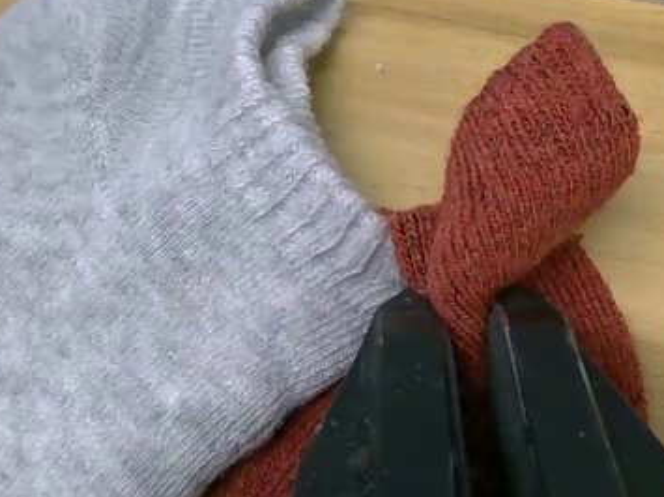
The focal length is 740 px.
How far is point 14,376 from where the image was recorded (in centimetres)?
10.3

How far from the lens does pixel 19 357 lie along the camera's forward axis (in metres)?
0.10

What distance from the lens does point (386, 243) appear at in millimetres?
99

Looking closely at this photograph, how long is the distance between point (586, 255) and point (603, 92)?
0.079 ft

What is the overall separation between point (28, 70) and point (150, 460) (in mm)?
75

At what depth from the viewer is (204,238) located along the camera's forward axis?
10.5cm

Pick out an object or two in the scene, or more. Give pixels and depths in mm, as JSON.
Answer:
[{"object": "grey sock", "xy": [75, 342], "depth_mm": 103}]

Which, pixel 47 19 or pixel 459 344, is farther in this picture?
pixel 47 19

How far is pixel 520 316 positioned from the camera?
8.0 cm

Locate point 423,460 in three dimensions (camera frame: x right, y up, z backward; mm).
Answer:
(8, -19, -65)

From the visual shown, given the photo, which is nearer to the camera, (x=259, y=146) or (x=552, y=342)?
(x=552, y=342)

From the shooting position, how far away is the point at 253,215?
0.10 metres

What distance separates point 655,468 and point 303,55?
9.4 cm

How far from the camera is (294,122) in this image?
0.11m

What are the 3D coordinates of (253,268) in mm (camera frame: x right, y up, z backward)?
(-11, -3, -102)

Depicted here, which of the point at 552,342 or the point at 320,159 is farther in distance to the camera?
the point at 320,159

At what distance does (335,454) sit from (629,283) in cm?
6.8

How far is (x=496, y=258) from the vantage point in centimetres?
8.7
